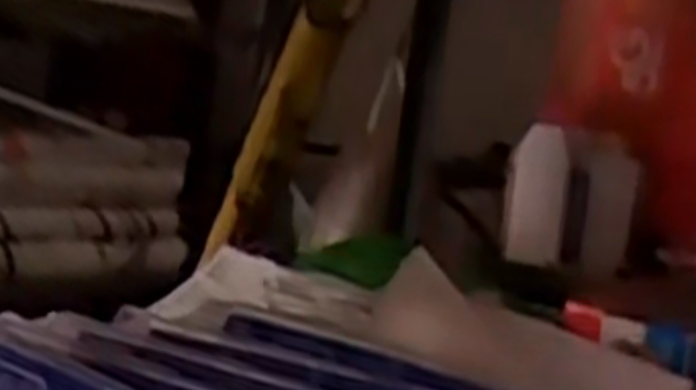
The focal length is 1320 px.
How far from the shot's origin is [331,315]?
1310 millimetres

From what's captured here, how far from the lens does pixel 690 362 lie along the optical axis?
1143 millimetres

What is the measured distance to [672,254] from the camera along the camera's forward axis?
4.831ft

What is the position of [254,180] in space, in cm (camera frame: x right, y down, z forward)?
(-11.5, -1.7, 162.3)

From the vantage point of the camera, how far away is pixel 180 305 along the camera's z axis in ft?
4.50

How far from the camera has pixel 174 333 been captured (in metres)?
0.88

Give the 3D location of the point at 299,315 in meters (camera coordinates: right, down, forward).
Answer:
(-0.050, 0.123, 1.344)

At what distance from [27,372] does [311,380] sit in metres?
0.17

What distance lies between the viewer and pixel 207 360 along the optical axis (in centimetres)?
80.6

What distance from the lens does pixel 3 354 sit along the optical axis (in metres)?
0.77

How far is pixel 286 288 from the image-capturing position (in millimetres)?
1348

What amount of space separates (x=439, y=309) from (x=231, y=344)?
0.602 feet

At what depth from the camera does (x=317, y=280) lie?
1.33 meters

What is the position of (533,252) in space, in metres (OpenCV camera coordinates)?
(0.276, 0.085, 1.958)
